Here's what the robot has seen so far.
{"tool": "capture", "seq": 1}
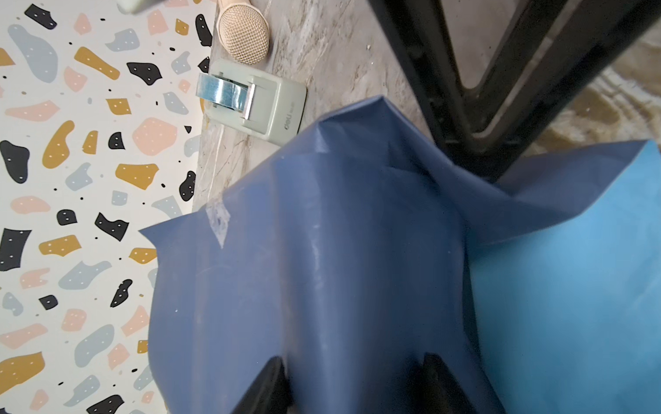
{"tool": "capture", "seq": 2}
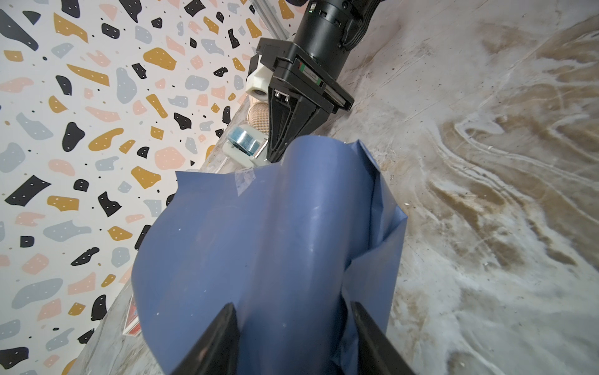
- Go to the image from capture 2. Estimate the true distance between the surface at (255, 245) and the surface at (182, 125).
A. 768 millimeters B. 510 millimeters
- B
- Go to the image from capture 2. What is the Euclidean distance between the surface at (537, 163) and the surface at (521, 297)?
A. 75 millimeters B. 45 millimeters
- A
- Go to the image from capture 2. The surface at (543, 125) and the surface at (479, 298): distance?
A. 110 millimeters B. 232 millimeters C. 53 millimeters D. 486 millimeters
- A
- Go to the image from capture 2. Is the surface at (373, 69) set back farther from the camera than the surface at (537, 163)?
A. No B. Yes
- B
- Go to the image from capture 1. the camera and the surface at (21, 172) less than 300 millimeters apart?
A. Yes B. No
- B
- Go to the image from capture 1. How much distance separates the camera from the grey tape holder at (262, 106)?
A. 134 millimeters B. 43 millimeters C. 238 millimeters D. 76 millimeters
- C
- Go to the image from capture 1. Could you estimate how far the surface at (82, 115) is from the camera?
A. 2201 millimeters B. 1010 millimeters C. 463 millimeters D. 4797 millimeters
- C
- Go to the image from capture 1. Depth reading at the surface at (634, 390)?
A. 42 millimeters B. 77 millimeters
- B
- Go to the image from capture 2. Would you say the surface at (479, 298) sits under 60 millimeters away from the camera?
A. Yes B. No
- B
